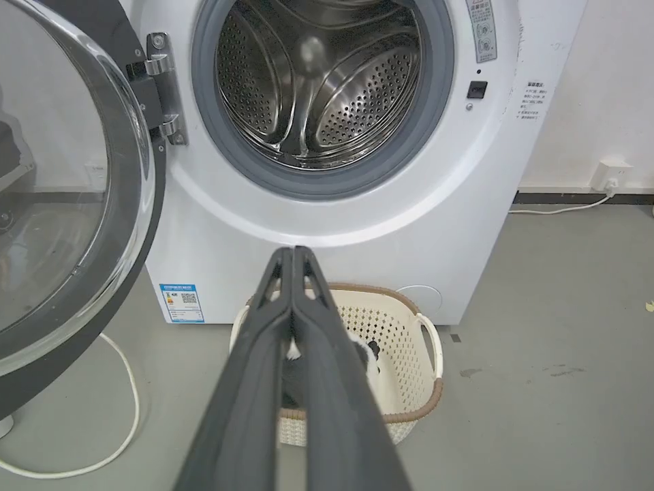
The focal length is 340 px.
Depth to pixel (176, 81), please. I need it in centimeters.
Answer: The depth is 40.9 cm.
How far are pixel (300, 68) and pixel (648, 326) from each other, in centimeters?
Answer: About 96.1 cm, straight-line.
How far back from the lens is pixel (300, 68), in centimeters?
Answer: That's 73.8 cm.
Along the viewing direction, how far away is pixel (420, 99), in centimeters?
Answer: It's about 45.6 cm away.
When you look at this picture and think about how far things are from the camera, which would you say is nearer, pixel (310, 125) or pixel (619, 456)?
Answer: Pixel (619, 456).
